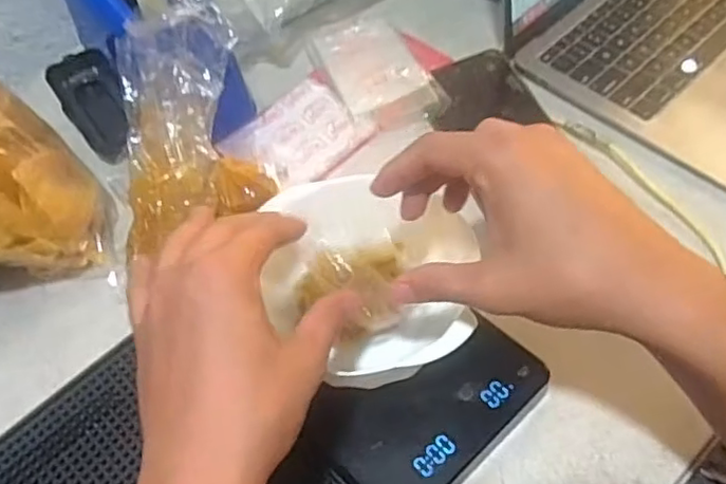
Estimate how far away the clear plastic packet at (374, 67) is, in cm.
54.2
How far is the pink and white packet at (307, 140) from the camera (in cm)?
51.8
